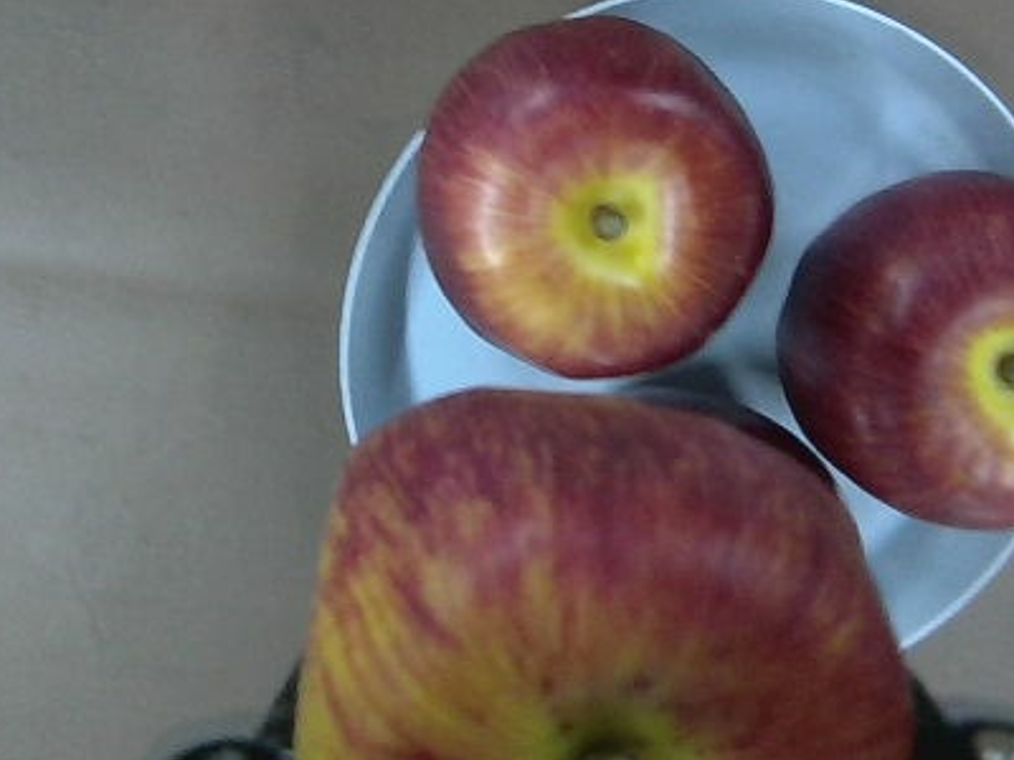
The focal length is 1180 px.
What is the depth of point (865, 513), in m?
0.31
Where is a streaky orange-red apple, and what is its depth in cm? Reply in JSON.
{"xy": [602, 609], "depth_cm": 10.0}
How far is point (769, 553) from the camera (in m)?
0.11
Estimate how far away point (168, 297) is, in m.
0.31
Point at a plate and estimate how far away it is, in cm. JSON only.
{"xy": [860, 107], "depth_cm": 29.5}
